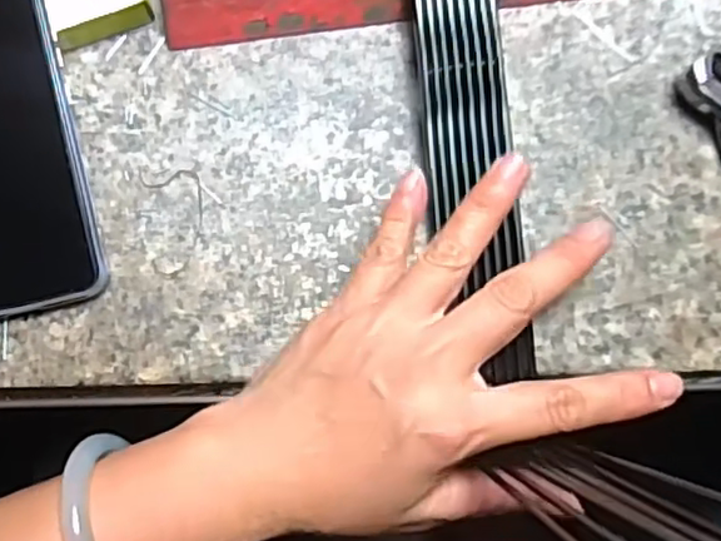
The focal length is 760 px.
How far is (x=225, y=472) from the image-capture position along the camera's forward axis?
0.27 meters

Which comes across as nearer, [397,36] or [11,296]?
[11,296]

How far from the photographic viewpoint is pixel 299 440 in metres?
0.27

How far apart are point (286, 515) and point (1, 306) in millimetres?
149

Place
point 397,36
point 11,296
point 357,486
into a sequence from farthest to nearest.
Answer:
1. point 397,36
2. point 11,296
3. point 357,486

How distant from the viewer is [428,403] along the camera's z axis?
0.27 m

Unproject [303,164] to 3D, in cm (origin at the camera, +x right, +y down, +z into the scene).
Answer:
(-2.8, -4.5, 33.2)

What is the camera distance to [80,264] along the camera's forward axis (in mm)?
301

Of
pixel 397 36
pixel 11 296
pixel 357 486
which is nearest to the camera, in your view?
pixel 357 486

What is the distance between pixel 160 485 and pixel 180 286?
0.291 feet

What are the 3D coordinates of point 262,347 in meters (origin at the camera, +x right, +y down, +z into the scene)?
(-0.044, 0.032, 0.314)

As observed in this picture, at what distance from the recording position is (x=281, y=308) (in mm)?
319

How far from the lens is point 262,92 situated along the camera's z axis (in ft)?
1.11

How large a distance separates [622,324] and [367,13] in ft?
0.55

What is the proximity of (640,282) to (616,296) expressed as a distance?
1.1 cm

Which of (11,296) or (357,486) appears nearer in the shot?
(357,486)

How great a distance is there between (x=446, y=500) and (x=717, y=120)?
18.5cm

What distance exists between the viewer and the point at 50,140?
300 mm

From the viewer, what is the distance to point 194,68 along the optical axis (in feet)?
1.10

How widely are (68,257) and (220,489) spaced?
0.12 meters

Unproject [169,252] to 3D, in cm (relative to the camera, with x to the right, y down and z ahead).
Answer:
(-8.5, -0.8, 31.9)

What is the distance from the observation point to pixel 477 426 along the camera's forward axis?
0.27 metres

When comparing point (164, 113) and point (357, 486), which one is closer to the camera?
point (357, 486)
